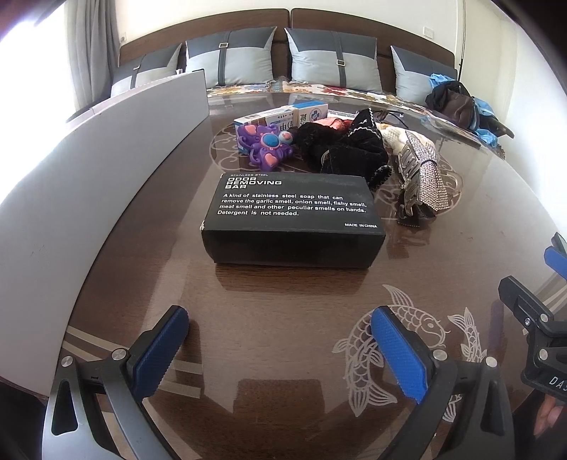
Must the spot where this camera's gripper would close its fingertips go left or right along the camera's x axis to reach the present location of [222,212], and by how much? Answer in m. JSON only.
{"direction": "left", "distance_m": 0.031}

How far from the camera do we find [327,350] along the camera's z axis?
0.103 metres

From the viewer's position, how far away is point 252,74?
943 millimetres

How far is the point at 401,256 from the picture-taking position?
14.1 cm

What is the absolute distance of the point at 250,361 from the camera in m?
0.100

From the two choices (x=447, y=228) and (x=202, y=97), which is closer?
(x=447, y=228)

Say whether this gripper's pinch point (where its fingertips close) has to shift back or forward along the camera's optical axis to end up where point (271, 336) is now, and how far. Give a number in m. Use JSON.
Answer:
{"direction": "back", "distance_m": 0.022}

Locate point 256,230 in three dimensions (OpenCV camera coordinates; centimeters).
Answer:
(-1.1, -0.7, 11.0)

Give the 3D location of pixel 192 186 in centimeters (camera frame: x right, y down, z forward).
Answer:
(-8.4, -5.7, 19.7)

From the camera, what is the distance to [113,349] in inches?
3.78

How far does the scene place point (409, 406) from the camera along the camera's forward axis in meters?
0.076

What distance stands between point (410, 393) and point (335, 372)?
45mm

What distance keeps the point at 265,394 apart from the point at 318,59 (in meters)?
1.396

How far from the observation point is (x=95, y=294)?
0.390 ft

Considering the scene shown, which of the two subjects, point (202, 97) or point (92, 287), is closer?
point (92, 287)

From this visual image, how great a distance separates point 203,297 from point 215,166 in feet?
0.502

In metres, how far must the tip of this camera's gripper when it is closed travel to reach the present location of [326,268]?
0.038

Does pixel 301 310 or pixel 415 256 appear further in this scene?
pixel 415 256

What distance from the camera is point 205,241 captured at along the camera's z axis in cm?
11.7

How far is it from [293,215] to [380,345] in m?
0.083

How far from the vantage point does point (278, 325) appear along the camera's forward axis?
0.113m

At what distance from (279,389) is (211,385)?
3.4 cm

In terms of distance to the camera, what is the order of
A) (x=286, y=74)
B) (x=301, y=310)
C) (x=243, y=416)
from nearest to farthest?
(x=243, y=416)
(x=301, y=310)
(x=286, y=74)

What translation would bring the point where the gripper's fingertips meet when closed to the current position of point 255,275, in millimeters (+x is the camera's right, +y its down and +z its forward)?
(-14, -16, 3)

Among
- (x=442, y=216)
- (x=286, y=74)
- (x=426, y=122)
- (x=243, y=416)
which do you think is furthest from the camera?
(x=286, y=74)

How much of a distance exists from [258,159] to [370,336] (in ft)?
0.567

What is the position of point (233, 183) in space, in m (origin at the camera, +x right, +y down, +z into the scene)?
(-0.029, -0.040, 0.135)
